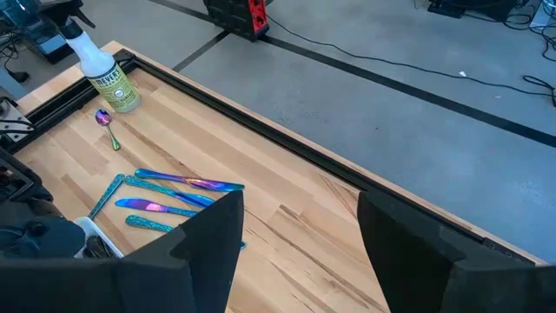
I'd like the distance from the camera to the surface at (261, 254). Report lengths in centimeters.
~44.9 cm
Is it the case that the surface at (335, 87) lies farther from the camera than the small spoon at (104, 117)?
Yes
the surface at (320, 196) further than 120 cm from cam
No
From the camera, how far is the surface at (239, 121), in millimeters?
~609 mm
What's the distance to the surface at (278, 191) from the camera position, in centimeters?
~50.8 cm
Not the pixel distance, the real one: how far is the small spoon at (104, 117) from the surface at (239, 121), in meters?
~0.332 m
